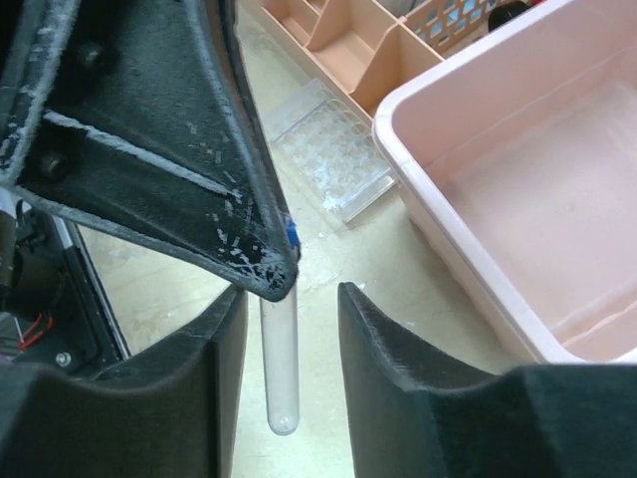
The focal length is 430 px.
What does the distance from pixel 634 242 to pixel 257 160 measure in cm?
38.2

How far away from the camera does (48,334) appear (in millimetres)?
420

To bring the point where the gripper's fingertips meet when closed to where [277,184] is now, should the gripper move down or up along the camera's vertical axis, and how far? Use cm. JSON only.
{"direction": "up", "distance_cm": 3.3}

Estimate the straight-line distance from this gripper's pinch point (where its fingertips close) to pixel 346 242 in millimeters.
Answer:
271

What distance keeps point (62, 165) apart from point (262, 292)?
2.56 inches

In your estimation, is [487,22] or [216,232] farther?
[487,22]

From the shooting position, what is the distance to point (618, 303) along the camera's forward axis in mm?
358

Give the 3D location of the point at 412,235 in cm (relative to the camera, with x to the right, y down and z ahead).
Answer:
(8.7, -0.3, 40.9)

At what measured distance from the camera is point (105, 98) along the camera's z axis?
10.8cm

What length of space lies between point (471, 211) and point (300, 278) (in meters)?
0.170

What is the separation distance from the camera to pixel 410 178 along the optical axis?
10.62 inches

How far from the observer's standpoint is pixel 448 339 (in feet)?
1.227

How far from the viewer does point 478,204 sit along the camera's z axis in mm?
405

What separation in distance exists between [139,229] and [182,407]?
0.228ft

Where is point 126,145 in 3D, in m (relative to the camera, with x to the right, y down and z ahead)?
(-0.051, -0.025, 0.112)

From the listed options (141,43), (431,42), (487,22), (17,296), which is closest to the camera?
(141,43)

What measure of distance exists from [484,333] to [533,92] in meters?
0.205

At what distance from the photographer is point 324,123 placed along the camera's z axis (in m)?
0.465

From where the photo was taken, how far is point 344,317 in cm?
12.4

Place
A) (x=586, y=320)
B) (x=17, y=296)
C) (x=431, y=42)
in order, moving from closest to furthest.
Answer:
(x=586, y=320), (x=17, y=296), (x=431, y=42)

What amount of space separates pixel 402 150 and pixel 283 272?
175 mm

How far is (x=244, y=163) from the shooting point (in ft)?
0.379

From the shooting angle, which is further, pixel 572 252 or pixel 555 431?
pixel 572 252

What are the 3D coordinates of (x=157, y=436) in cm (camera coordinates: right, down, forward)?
(-2.1, 2.5, 5.4)

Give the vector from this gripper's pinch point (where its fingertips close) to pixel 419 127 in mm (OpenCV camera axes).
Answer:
(84, -100, 175)

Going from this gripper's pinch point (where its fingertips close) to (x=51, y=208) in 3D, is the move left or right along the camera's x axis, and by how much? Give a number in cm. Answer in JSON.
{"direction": "left", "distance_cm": 6.0}
